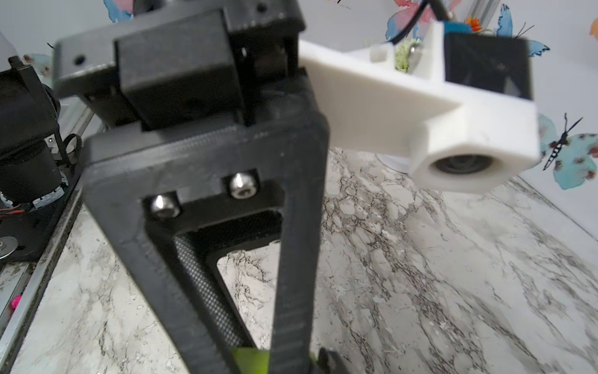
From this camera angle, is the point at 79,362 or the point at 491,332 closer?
the point at 79,362

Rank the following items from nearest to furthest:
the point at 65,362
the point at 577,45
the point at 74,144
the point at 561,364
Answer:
the point at 65,362 < the point at 561,364 < the point at 74,144 < the point at 577,45

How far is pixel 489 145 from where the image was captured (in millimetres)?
90

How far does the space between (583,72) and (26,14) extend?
91.8cm

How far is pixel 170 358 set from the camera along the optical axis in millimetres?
227

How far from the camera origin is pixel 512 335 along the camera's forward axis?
1.021ft

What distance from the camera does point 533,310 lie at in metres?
0.340

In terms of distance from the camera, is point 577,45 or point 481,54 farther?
point 577,45

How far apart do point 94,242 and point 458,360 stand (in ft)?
1.308

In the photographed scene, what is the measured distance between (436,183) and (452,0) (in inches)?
27.32

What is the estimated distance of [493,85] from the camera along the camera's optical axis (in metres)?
0.097

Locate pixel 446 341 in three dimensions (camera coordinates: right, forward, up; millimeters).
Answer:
(143, 292, -143)

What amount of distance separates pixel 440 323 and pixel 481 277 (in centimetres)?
9.5

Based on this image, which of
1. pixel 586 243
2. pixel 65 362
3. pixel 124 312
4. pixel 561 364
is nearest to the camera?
pixel 65 362

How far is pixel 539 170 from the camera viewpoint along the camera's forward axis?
1.869 feet

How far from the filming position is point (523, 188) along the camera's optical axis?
53.0 cm

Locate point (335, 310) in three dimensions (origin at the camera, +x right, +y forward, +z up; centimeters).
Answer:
(3.6, 29.4, -12.0)

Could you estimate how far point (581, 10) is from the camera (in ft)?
1.703

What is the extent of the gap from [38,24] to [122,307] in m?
0.528

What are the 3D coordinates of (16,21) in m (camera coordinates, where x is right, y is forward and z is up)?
(-0.497, 0.459, 0.271)

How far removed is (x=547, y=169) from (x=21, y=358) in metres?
0.766

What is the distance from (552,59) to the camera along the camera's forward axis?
0.555 metres

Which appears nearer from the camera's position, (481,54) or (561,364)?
(481,54)
